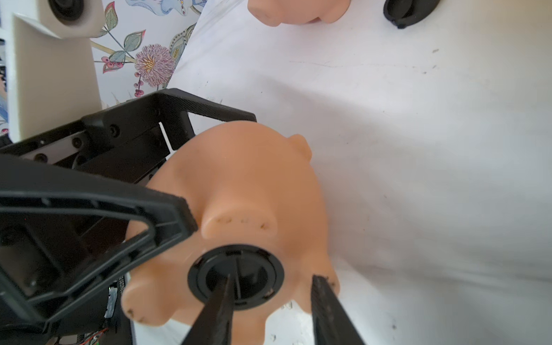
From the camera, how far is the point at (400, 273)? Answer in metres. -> The depth is 0.127 metres.
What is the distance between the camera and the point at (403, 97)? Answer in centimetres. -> It's roughly 14.8 centimetres from the lens.
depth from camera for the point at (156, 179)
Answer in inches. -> The depth is 4.3 inches.
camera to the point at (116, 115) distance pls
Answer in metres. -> Close to 0.135 metres.
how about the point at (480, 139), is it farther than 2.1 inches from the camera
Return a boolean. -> True
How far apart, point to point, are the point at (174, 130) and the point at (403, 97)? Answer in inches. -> Looks like 6.3 inches.
